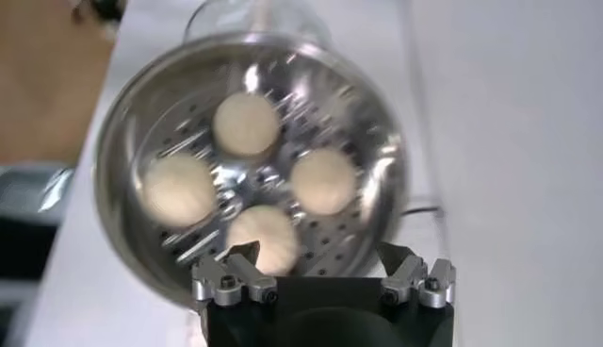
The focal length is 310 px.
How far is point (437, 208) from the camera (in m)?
0.546
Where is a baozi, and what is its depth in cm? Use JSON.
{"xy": [247, 123], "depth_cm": 35.5}
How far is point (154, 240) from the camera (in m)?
0.322
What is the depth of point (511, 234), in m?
0.549
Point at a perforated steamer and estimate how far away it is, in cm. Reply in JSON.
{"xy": [117, 165], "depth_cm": 30.8}
